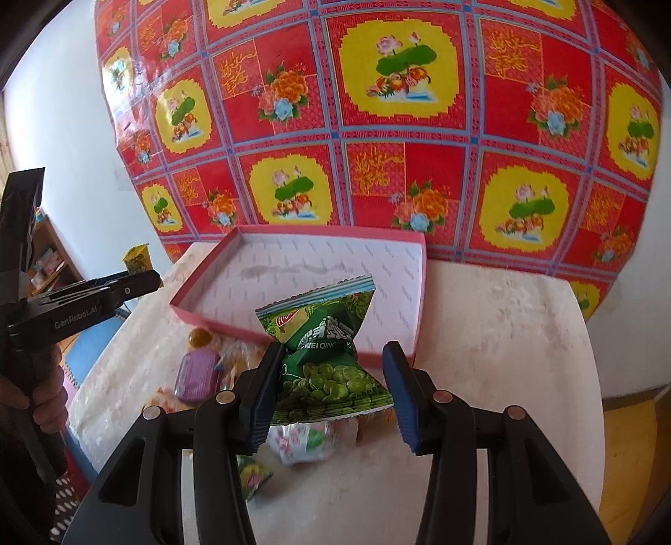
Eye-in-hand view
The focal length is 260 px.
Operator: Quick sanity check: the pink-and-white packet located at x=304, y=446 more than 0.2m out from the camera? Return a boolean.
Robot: false
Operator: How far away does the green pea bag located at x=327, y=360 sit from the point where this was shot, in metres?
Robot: 0.104m
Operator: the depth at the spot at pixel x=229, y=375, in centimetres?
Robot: 20.4cm
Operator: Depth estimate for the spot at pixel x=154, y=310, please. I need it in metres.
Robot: 0.307m
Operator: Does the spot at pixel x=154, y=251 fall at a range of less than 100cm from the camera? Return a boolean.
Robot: true
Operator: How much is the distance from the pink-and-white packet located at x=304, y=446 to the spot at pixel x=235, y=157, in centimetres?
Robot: 33.5cm
